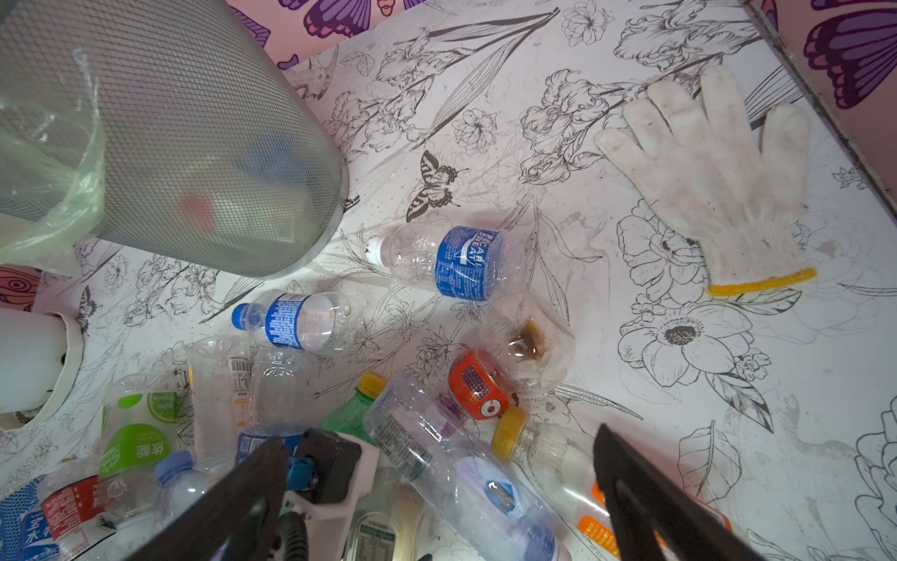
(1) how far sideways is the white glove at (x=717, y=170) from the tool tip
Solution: Around 25.4 centimetres right.
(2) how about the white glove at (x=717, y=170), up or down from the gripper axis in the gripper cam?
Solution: Camera frame says up.
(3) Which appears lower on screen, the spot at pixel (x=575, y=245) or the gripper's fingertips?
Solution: In the frame, the gripper's fingertips appear lower than the spot at pixel (x=575, y=245).
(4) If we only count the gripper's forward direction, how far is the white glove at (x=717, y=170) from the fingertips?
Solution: The white glove at (x=717, y=170) is 24.1 centimetres ahead.
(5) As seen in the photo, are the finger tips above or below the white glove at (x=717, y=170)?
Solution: The finger tips appear below the white glove at (x=717, y=170) in the photo.
